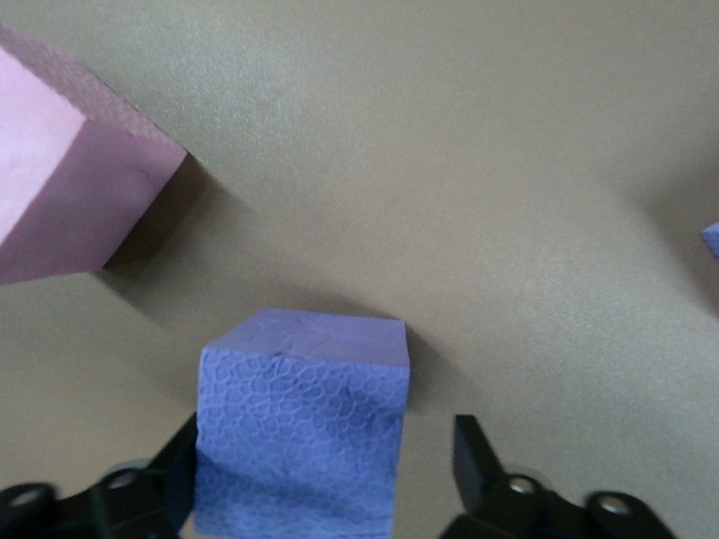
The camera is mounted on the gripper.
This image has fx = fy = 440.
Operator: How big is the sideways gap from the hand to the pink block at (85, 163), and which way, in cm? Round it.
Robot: Left 7 centimeters.
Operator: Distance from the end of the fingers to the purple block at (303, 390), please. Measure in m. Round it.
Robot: Approx. 0.06 meters.
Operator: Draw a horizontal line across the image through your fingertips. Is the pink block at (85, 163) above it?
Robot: Yes.
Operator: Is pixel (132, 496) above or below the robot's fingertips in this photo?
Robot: Below.
